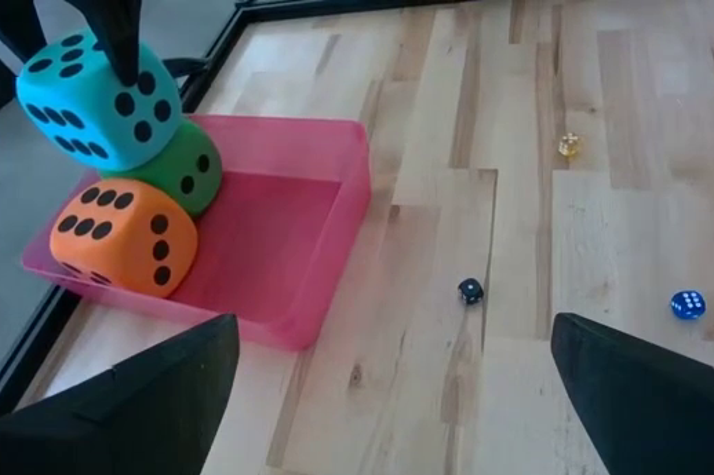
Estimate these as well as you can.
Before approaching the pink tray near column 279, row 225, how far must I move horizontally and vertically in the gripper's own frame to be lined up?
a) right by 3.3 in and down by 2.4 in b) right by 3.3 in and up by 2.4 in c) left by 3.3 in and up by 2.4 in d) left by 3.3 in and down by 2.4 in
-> d
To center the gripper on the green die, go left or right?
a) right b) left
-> b
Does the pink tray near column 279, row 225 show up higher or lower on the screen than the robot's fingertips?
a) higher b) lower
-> a
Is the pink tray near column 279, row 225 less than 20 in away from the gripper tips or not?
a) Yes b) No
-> a
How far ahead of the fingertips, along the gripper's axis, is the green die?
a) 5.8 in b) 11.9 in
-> b
